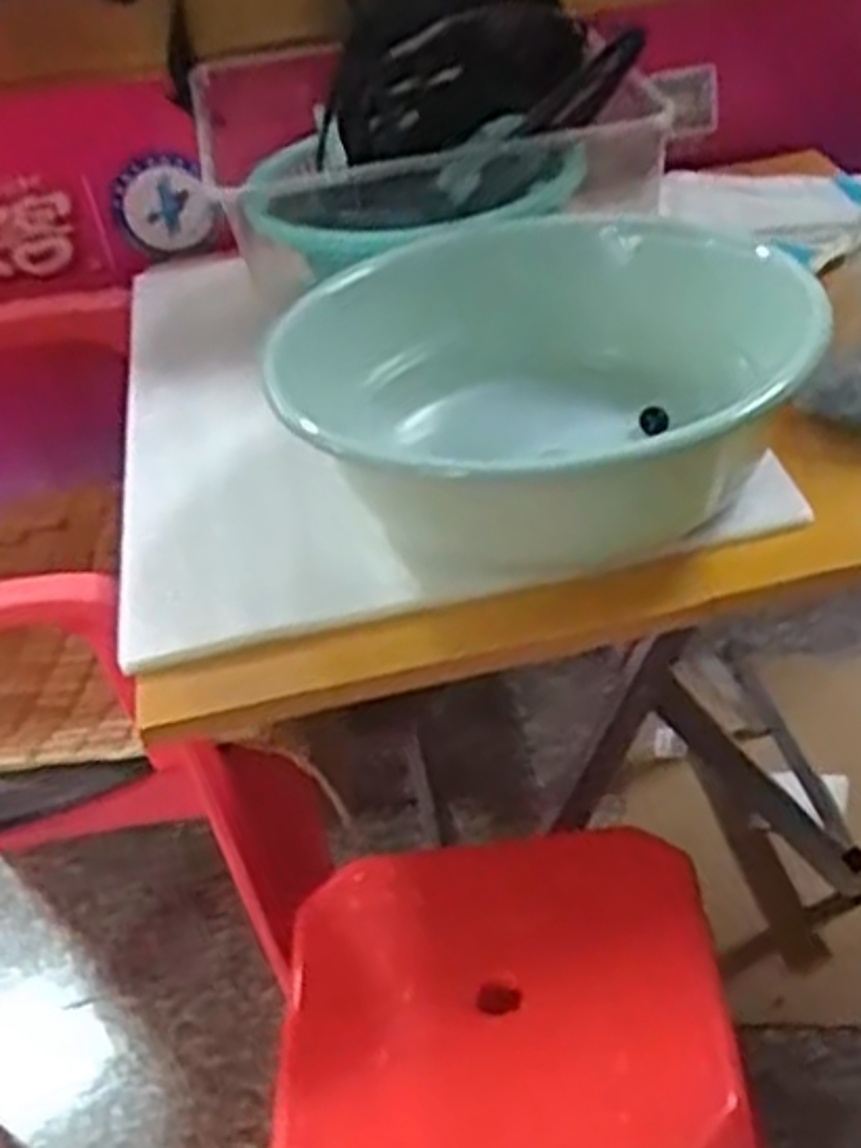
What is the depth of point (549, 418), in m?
0.763
